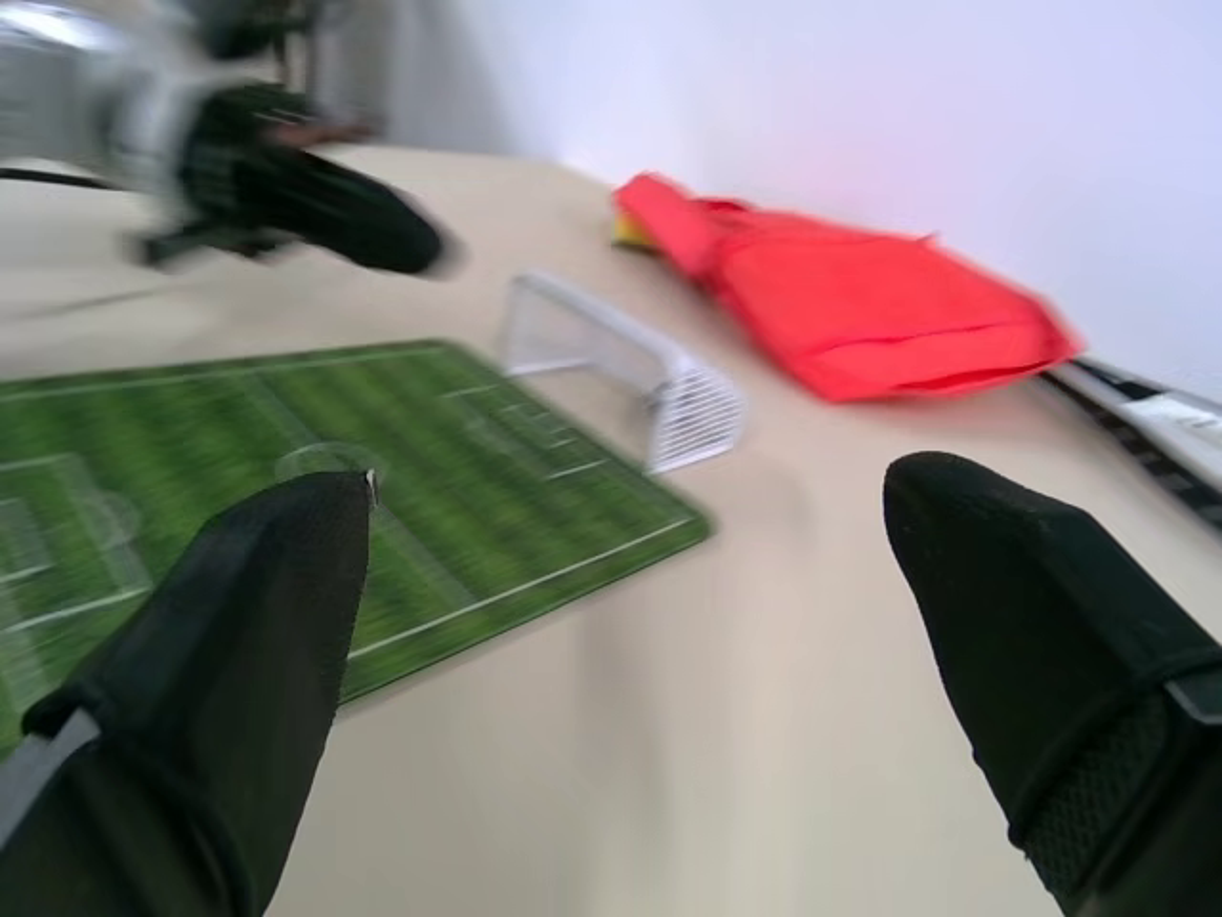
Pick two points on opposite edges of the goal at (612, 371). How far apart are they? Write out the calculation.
Actual size ≈ 12.7 cm
Endpoints: (511, 302), (727, 450)
Size in pixels = √((727 − 511)² + (450 − 302)²) = 262 px
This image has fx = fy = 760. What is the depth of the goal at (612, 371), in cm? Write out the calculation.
Distance from the camera = focal length × actual size ÷ size in pixels = 760 × 12.7 ÷ 262 = 36.8 cm
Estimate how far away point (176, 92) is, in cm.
26.3
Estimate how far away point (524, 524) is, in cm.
27.6
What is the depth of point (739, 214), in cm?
70.3
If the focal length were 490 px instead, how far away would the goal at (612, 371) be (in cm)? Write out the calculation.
Distance from the camera = focal length × actual size ÷ size in pixels = 490 × 12.7 ÷ 262 = 23.8 cm
